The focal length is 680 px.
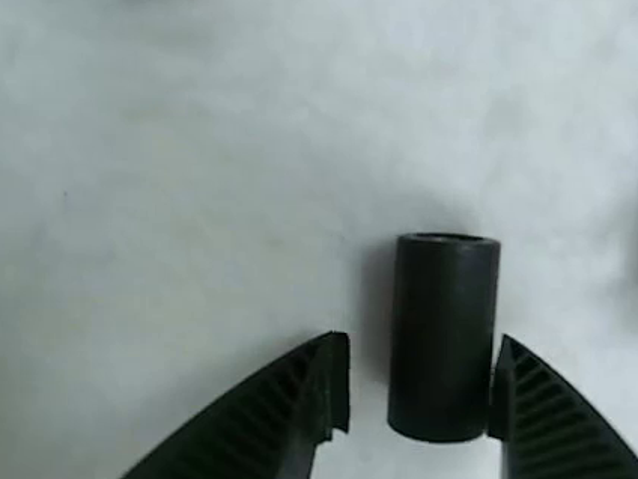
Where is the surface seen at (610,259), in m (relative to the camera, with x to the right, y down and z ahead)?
(0.053, 0.004, 0.119)

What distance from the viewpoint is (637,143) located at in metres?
0.116

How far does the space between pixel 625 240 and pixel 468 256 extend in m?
0.032

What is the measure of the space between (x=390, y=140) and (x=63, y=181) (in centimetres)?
6.2

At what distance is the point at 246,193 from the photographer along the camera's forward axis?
0.129 m

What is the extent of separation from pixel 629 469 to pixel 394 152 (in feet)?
0.215

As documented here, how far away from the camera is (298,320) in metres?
0.130

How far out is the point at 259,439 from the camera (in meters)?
0.102

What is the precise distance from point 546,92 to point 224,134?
0.059m

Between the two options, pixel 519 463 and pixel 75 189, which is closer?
pixel 519 463

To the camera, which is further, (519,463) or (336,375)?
(336,375)

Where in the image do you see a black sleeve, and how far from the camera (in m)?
(444, 336), 0.111 m

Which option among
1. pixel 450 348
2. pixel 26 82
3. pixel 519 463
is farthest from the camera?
pixel 26 82

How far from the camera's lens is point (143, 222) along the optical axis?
0.133 meters

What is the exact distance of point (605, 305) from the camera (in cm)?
12.0

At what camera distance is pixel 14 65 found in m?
0.134

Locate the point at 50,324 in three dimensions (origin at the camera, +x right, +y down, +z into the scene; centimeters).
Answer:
(-5.2, 1.7, 13.9)

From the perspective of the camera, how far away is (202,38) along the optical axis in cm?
12.8
